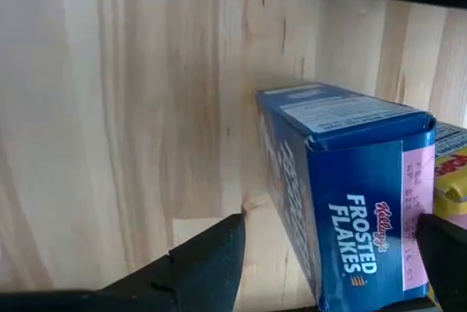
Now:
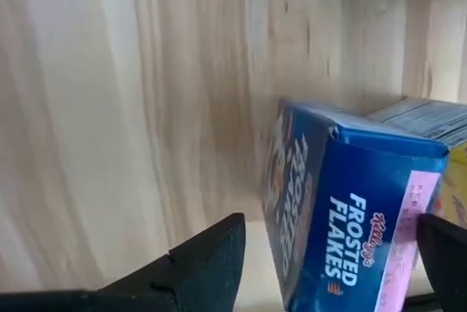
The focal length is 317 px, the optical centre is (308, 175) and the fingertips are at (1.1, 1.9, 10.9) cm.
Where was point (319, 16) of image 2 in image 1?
[296, 13]
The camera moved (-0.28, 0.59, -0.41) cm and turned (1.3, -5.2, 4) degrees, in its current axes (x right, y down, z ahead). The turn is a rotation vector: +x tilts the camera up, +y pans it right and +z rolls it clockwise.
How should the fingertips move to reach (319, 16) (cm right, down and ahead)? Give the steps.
In image 1: (296, 13)
Lens distortion: small
Corrected for the turn = (296, 13) rotated by (-1.3, 5.2, -4) degrees = (314, 22)
Parallax in y = 22 - 16 = 6 px, too small to triangulate
Depth ≈ 19.3 cm
Right of the camera = (x - centre x) · depth / focal length = (319 - 308) · 19.3 / 317 = 0.7 cm
Down from the camera = (y - centre y) · depth / focal length = (16 - 175) · 19.3 / 317 = -9.7 cm
From the fingertips = (right, down, depth) - fingertips = (0.7, -9.7, 19.3) - (1.1, 1.9, 10.9) = (-0.4, -11.6, 8.4) cm
Between the fingers? no
